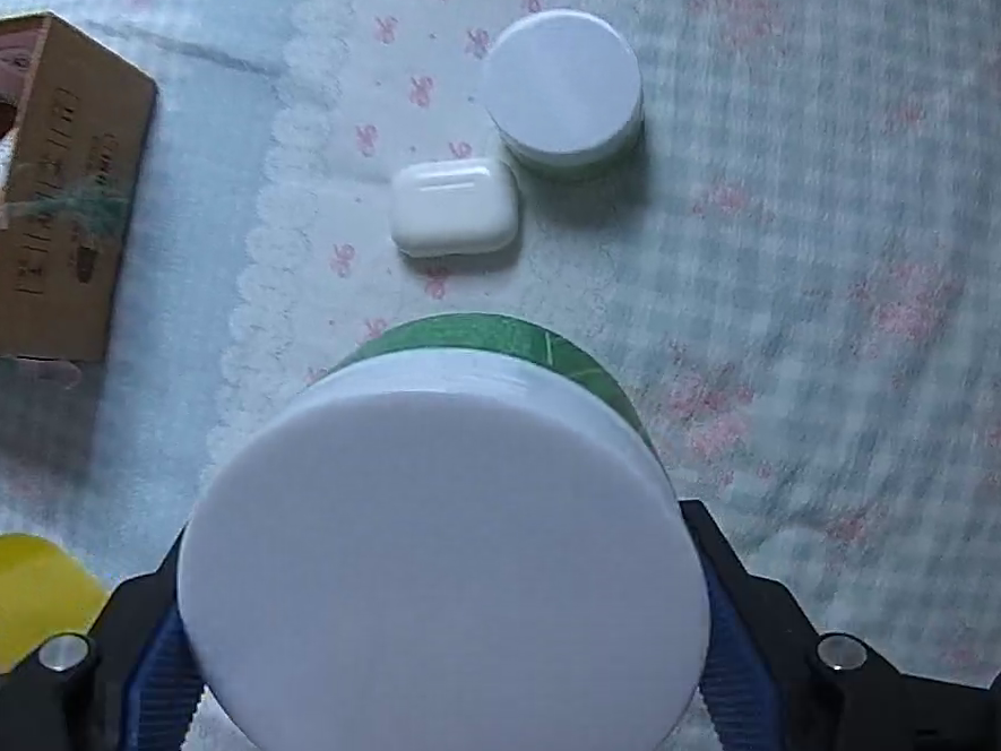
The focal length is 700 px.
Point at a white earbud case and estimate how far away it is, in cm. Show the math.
Location: (452, 206)
Edges: (388, 219), (519, 199)
Size in the image = √((519 − 388)² + (219 − 199)²) = 133 px
Actual size ≈ 6.0 cm
Distance = focal length × actual size / size in the image = 700 × 6.0 / 133 = 31.6 cm
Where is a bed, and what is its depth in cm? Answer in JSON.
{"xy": [842, 13], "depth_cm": 28.3}
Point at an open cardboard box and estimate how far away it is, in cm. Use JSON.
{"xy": [61, 192], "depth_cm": 30.3}
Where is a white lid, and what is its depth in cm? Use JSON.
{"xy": [446, 613], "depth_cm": 6.8}
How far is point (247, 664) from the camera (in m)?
0.075
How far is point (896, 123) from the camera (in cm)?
27.5
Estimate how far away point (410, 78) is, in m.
0.331
